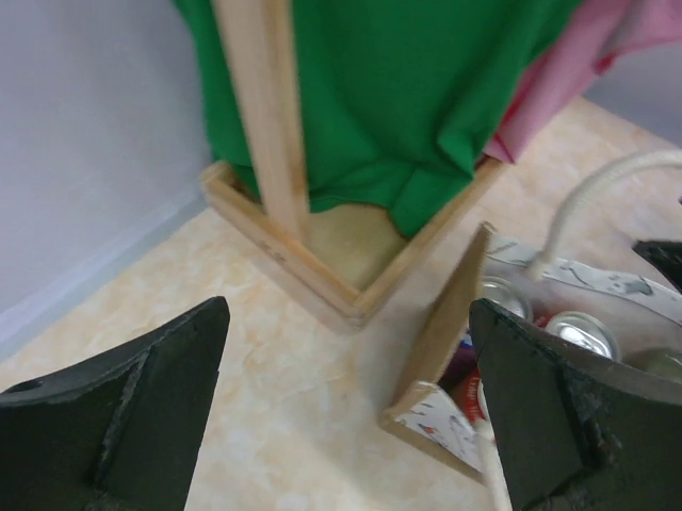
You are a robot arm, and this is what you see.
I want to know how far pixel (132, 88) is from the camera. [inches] 14.8 inches
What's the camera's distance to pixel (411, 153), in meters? 0.436 meters
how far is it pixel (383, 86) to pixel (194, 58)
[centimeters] 19.4 centimeters
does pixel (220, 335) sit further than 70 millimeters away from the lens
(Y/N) Y
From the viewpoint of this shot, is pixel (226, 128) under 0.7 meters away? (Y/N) Y
